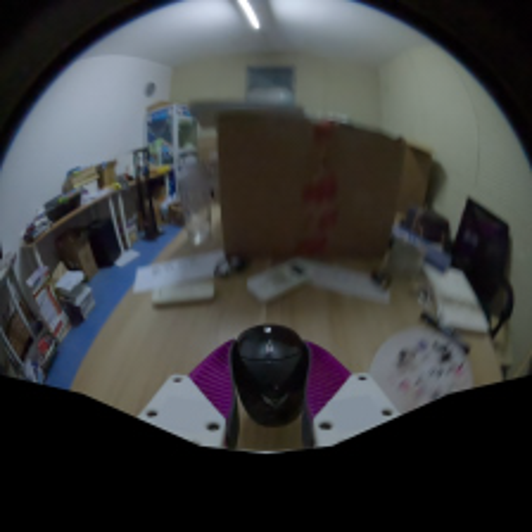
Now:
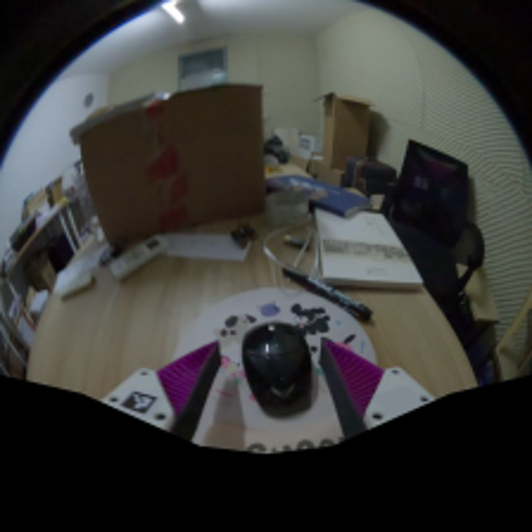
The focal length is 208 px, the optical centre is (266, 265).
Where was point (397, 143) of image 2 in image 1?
[452, 195]
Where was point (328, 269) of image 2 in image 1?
[448, 317]
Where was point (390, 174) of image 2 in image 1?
[444, 225]
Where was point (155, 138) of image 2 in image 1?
[319, 161]
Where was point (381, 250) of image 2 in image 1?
[469, 303]
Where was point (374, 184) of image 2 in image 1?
[430, 232]
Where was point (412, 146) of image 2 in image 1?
[469, 204]
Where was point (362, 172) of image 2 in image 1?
[421, 220]
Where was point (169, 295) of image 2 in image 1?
[339, 328]
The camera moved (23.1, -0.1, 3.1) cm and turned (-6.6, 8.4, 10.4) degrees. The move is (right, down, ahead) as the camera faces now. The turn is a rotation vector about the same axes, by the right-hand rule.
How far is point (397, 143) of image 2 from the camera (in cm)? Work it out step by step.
In image 1: (452, 195)
Lens distortion: too large to triangulate
Depth ≈ 133.1 cm
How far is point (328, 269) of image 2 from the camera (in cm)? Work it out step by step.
In image 1: (448, 317)
Lens distortion: too large to triangulate
Depth ≈ 30.1 cm
